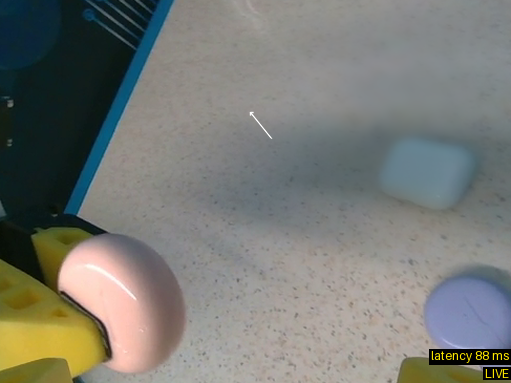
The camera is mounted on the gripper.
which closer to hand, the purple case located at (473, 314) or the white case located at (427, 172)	the purple case
